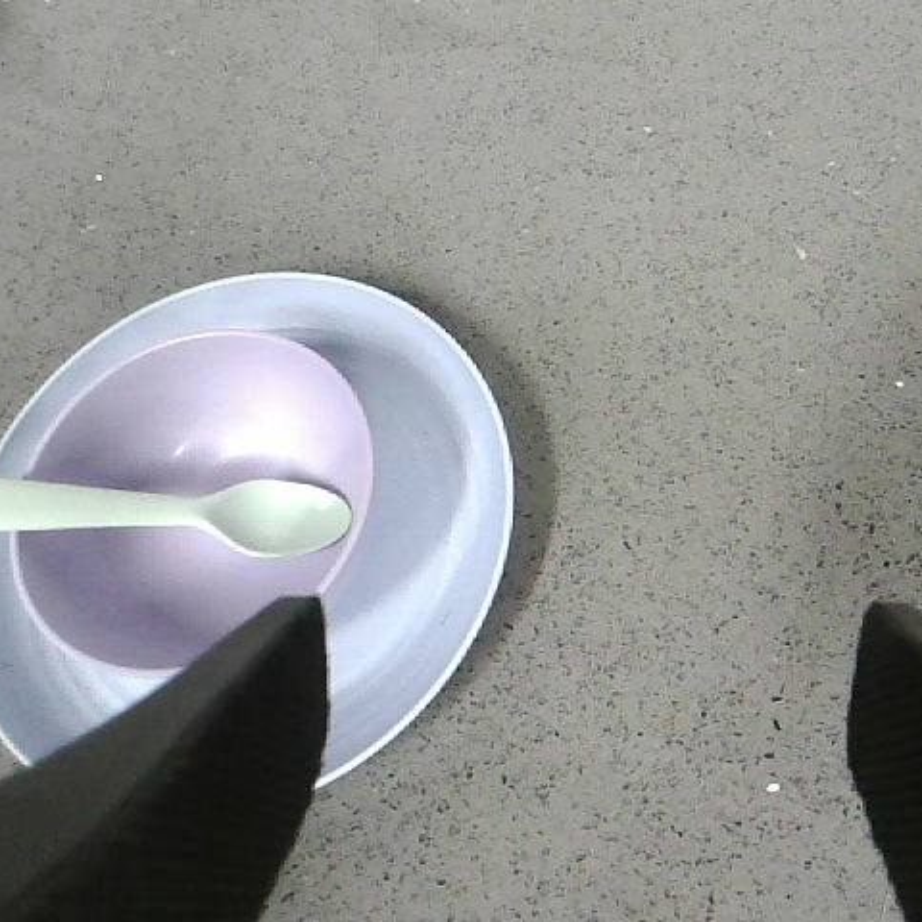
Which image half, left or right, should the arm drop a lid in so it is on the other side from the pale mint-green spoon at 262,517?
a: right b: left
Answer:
a
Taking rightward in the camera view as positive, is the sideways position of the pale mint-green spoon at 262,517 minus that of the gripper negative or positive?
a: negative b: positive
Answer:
a
